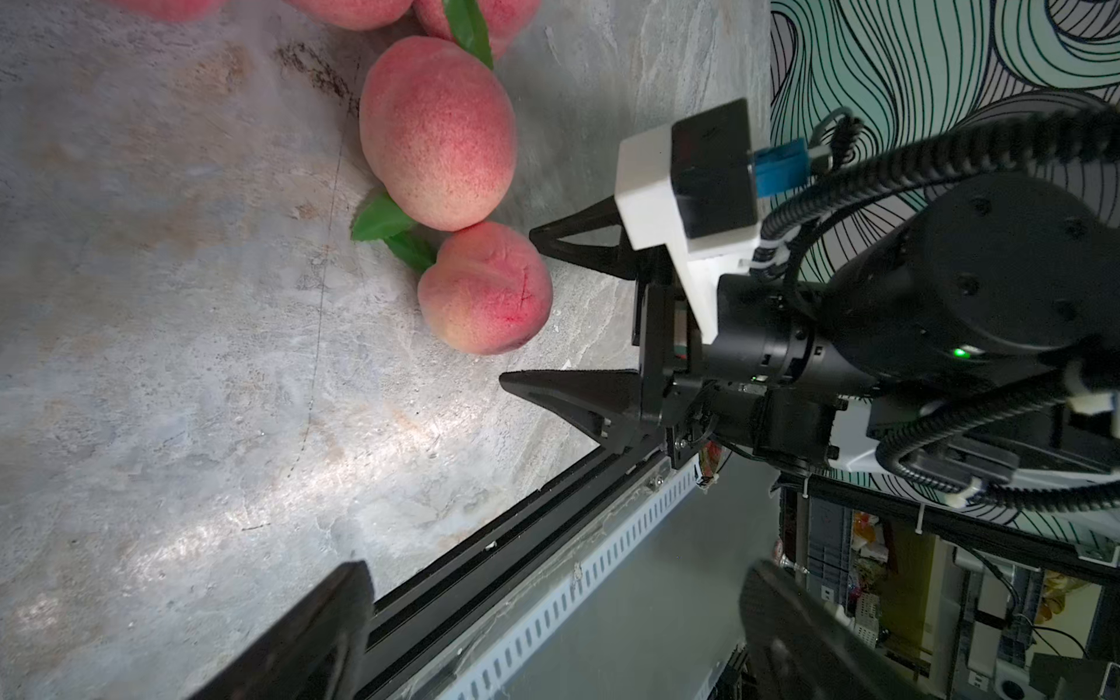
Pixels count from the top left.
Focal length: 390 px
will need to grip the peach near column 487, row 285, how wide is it 6.7cm
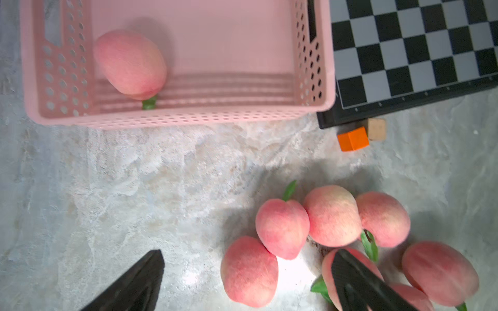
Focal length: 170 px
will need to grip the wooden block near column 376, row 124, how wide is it 3.3cm
